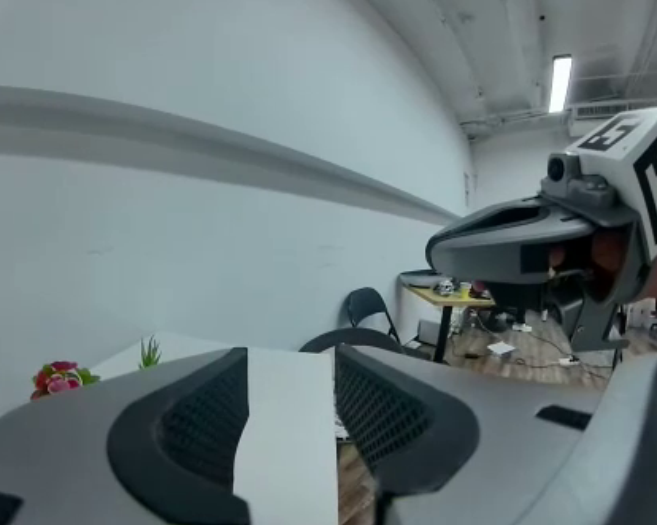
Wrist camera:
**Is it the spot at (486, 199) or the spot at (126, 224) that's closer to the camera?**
The spot at (126, 224).

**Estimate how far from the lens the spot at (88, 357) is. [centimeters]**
52 cm.

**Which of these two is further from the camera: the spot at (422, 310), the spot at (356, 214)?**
The spot at (422, 310).

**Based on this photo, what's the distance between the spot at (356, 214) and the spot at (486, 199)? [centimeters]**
455 cm.

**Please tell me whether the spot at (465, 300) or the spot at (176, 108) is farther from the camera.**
The spot at (465, 300).

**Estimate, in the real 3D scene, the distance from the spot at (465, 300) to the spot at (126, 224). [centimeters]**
192 cm.

